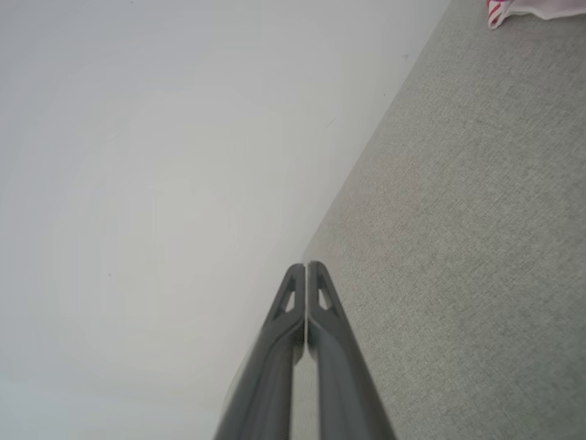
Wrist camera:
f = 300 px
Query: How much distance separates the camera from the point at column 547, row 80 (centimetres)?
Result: About 16.1 centimetres
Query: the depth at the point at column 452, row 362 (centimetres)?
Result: About 16.4 centimetres
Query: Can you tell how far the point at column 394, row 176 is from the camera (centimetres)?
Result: About 27.9 centimetres
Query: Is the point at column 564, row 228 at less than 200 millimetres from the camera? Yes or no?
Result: Yes
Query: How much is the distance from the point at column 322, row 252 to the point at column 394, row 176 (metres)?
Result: About 0.140 metres
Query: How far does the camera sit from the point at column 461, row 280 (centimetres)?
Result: About 17.3 centimetres
